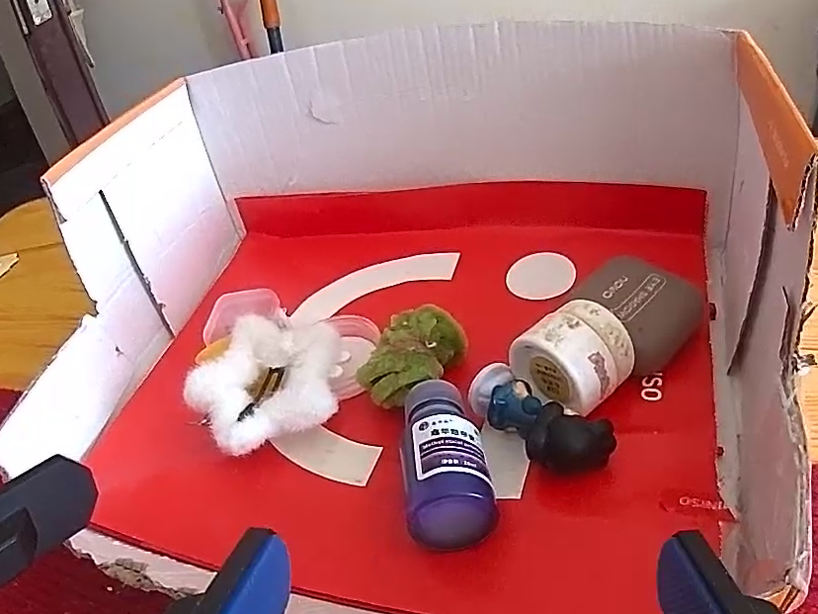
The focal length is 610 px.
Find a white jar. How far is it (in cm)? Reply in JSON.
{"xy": [575, 357], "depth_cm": 19.6}
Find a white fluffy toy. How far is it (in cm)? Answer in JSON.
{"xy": [224, 388], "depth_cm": 22.4}
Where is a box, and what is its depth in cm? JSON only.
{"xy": [372, 178], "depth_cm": 30.4}
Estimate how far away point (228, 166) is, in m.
0.311
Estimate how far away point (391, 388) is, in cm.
21.9
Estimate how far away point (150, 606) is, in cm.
19.1
